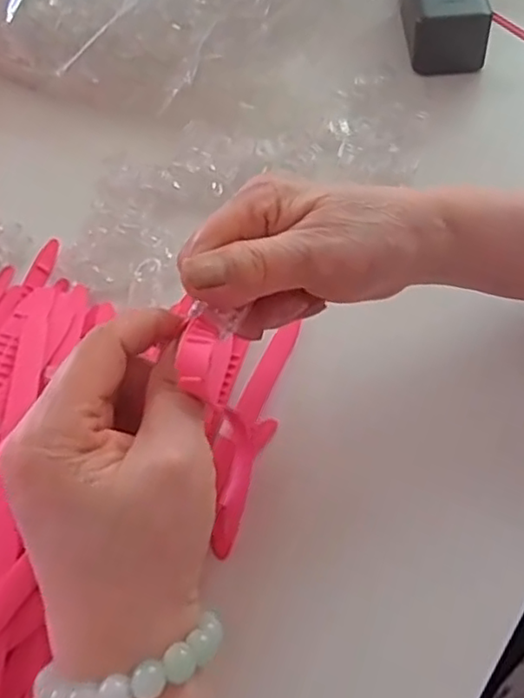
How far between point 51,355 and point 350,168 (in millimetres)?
201

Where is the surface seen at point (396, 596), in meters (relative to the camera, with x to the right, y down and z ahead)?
(0.066, 0.112, 0.331)

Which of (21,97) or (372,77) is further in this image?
(21,97)

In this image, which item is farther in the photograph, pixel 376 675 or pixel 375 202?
pixel 376 675

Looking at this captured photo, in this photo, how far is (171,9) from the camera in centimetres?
44.4

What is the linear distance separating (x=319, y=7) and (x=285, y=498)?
1.290 feet

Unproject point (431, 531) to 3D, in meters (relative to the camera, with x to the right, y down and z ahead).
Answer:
(0.087, 0.087, 0.338)

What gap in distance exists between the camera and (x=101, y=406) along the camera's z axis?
0.768ft

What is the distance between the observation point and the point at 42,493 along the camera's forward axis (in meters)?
0.221

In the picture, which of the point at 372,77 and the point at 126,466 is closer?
the point at 126,466

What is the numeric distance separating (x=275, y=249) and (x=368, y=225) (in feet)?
0.127

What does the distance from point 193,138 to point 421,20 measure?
177 mm

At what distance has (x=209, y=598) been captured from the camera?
31.6 cm

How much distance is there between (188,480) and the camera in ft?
0.744

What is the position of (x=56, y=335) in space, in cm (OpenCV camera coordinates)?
(-10.4, -1.2, 35.4)

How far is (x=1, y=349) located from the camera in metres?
0.355

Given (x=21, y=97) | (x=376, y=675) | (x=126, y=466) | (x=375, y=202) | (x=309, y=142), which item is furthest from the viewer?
(x=21, y=97)

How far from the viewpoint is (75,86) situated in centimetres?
44.3

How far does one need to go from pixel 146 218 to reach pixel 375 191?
17.5 centimetres

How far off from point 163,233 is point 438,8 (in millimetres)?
241

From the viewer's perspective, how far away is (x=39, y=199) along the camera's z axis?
409 mm

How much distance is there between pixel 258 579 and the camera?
1.069ft

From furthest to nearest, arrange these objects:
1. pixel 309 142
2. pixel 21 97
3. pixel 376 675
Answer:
pixel 21 97, pixel 309 142, pixel 376 675
